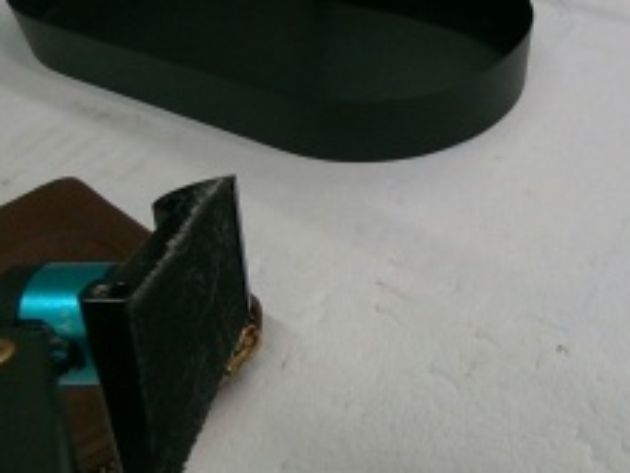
What's the camera depth reading for the point at [252, 403]?
[1] 18.5 cm
[2] 37.8 cm
[3] 9.0 cm
[4] 4.4 cm
1
Looking at this photo, what's the depth of the point at [500, 92]?
[1] 37.2 cm
[2] 25.7 cm
2
What depth would a depth sensor at the camera report for the point at [126, 44]?
[1] 51.3 cm
[2] 36.2 cm
2
Depth reading at the point at [269, 471]?
[1] 16.8 cm
[2] 31.9 cm
[3] 60.3 cm
1
need distance the point at [269, 471] to the point at [126, 44]
[1] 27.3 cm
[2] 13.1 cm
1
Of the two, the point at [471, 417] and the point at [249, 249], which is closest to the camera?
[1] the point at [249, 249]
[2] the point at [471, 417]
2
